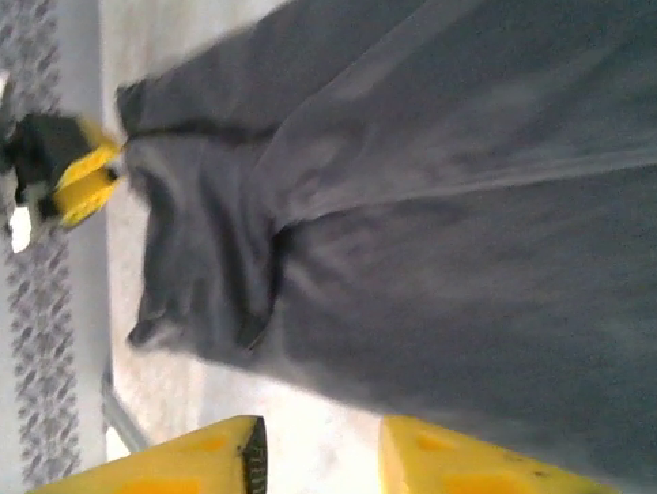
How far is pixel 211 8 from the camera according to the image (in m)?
0.378

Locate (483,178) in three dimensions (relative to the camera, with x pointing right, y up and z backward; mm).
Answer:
(61, 27, -213)

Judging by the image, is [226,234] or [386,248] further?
[226,234]

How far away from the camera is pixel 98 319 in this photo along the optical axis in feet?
2.311

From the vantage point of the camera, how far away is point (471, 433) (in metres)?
0.232

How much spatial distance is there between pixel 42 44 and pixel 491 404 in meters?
0.625

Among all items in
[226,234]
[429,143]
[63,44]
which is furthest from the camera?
[63,44]

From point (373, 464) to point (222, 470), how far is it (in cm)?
23.5

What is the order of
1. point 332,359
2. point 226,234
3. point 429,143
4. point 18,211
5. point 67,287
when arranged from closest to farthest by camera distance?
point 429,143 < point 332,359 < point 226,234 < point 18,211 < point 67,287

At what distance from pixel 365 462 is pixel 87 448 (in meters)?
0.589

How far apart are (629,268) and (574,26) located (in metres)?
0.082

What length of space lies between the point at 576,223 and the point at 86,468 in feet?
2.513

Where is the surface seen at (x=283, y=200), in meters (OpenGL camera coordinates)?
(-0.024, 0.025, -0.287)

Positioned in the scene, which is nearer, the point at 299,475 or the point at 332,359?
the point at 332,359

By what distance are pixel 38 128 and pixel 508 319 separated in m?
0.343

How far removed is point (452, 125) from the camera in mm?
222

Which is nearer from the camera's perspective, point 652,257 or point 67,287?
point 652,257

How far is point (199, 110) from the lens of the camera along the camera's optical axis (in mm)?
392

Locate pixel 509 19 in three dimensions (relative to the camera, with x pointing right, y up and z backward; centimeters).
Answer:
(6.7, 8.4, -19.7)

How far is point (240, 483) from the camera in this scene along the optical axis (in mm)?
71

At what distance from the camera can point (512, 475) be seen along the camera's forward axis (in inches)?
2.78

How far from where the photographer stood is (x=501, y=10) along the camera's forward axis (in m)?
0.199

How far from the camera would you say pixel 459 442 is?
80 mm
